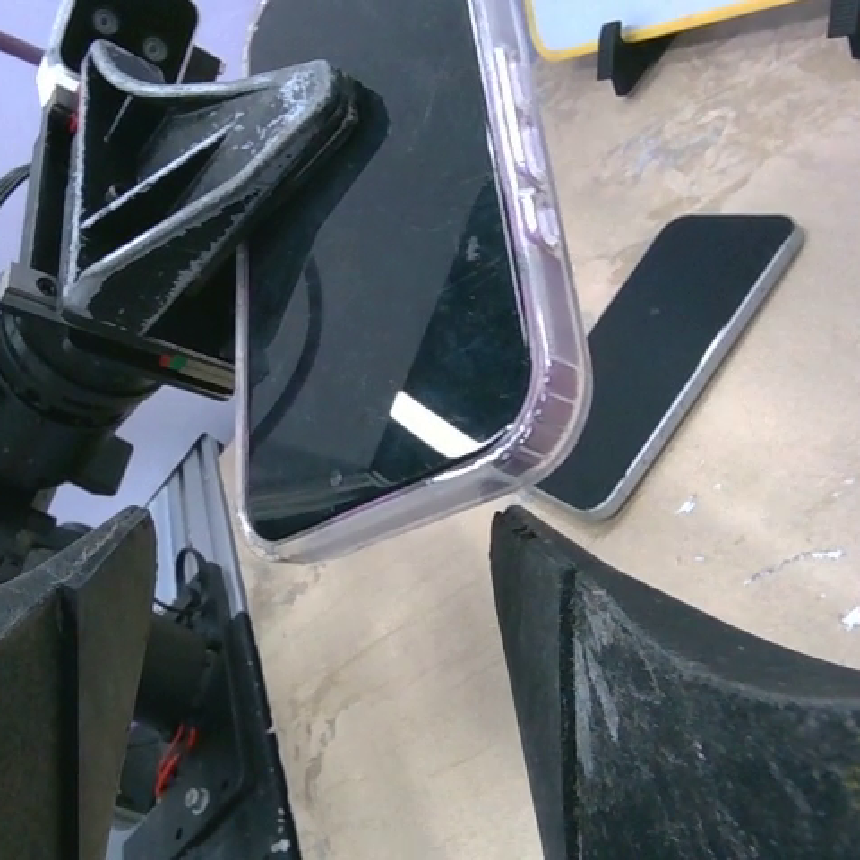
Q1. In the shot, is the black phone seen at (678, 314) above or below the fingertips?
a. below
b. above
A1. b.

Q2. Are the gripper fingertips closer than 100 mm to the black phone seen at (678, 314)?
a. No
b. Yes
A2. a.

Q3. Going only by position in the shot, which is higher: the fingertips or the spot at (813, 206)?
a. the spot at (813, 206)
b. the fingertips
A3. a.

